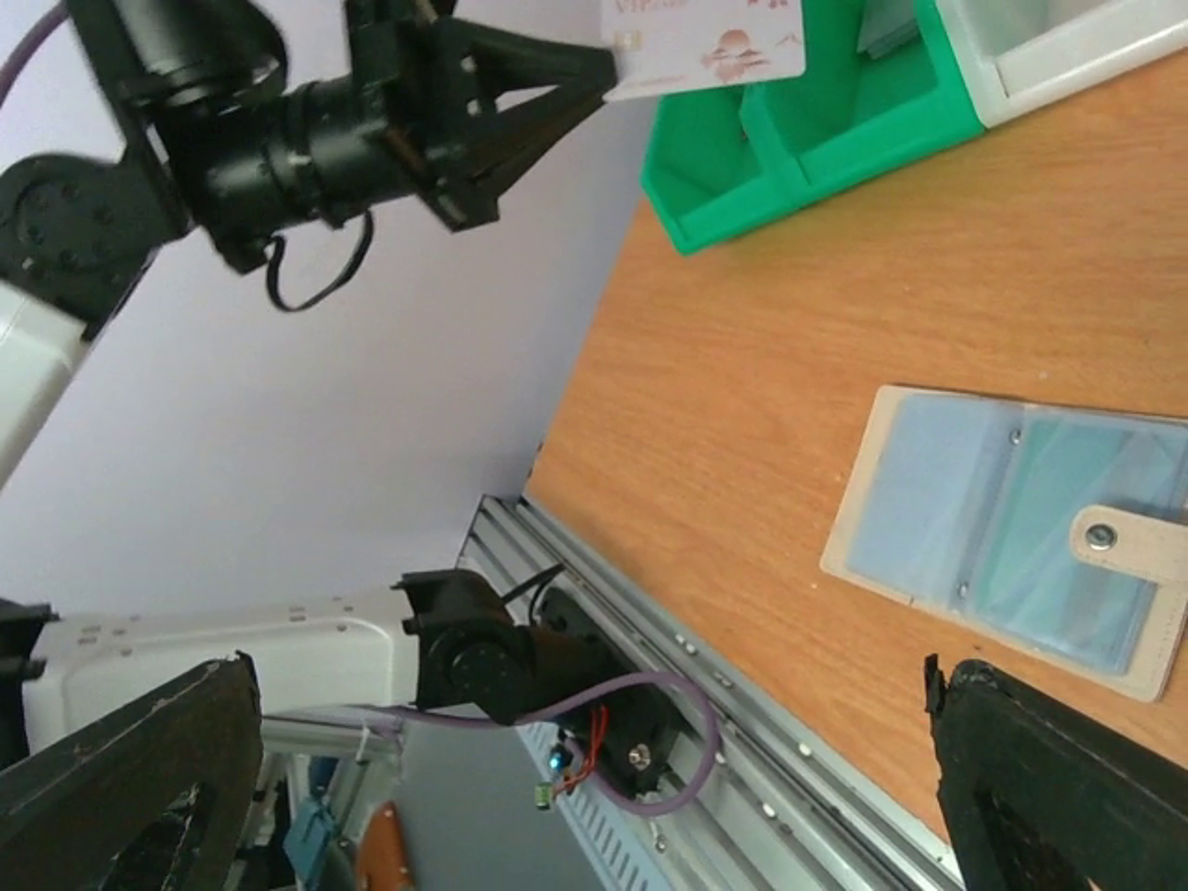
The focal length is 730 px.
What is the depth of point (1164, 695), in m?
0.254
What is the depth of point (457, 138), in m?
0.300
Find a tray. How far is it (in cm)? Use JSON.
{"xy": [817, 140], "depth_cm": 45.4}
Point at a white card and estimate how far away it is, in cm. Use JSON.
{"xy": [706, 41], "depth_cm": 30.6}
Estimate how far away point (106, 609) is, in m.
0.673
